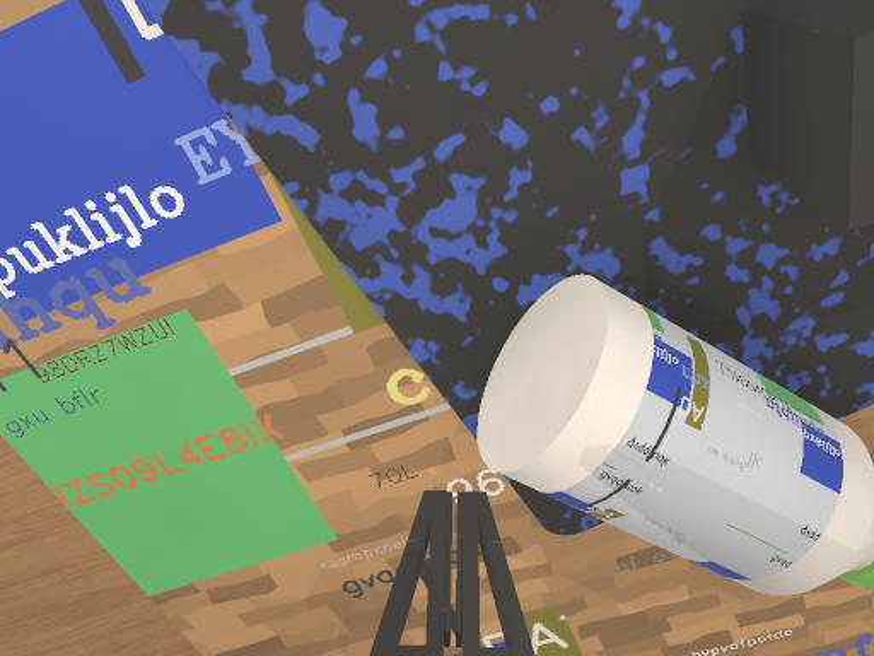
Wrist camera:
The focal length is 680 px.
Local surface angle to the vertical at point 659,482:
86 deg
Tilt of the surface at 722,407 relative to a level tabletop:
53 deg
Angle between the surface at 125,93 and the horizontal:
0 deg
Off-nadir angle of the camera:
30 deg
